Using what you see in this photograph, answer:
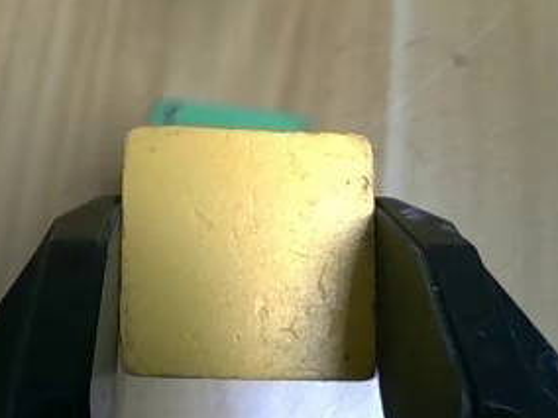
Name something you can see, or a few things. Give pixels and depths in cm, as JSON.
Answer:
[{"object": "yellow block", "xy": [248, 248], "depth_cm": 11.7}]

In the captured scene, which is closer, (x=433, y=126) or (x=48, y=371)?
(x=48, y=371)

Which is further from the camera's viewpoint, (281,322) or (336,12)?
(336,12)

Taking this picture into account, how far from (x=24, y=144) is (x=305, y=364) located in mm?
182

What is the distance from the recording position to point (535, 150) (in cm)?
28.8

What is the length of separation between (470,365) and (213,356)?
0.133ft

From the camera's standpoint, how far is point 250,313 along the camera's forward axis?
116 millimetres

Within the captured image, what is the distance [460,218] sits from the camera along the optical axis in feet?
0.913

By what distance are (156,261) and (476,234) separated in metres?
0.184

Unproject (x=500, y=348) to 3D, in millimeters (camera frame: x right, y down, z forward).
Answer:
(25, 16, 91)

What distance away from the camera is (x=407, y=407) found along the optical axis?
0.342 ft

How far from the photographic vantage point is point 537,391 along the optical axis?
8.6 centimetres

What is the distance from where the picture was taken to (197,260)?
0.116 meters

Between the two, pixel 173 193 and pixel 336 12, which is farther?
pixel 336 12

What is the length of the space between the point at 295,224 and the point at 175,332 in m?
0.024

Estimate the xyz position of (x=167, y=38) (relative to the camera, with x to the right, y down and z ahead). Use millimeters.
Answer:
(-41, -63, 280)

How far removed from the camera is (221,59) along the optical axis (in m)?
0.281

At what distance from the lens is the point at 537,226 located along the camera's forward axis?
0.922 ft
